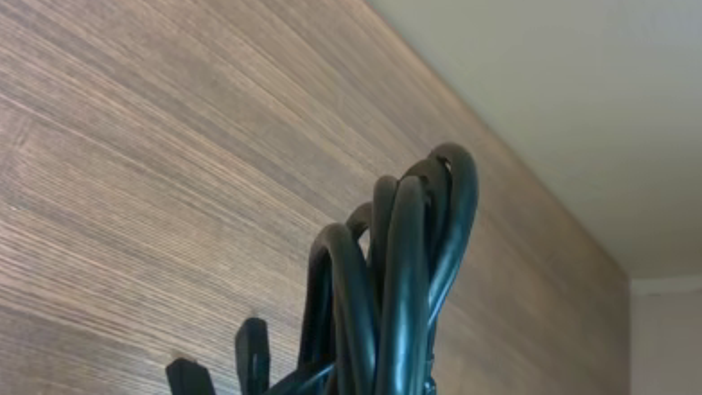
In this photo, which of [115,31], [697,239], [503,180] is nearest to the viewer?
[115,31]

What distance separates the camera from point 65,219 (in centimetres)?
33.7

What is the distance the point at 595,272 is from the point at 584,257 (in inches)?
1.58

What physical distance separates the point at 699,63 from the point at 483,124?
0.235 metres

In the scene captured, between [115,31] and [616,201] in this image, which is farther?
[616,201]

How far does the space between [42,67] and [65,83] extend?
0.014 m

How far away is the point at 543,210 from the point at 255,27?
485 mm

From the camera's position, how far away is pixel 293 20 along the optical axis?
0.508 m

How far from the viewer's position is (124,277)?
353 millimetres

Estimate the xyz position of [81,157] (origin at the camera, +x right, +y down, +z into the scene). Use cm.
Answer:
(-15.9, -2.3, 35.2)

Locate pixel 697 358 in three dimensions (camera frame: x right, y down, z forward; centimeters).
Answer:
(54.3, 25.1, 86.7)

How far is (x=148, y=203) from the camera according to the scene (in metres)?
0.375

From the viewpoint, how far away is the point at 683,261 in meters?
0.906

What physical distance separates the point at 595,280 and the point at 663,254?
13.1 centimetres

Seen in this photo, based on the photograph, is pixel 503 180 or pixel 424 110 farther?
pixel 503 180

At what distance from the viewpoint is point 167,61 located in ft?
1.346

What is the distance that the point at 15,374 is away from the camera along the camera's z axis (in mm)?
300

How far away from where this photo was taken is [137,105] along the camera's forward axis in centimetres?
38.6

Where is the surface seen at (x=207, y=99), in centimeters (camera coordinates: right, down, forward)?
(-10.2, -6.9, 42.7)

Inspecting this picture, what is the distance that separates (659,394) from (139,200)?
0.858 meters

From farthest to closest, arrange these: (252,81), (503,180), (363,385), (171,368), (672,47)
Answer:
(503,180) → (672,47) → (252,81) → (171,368) → (363,385)

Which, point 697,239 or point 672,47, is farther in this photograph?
point 697,239

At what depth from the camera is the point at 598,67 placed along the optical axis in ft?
1.975
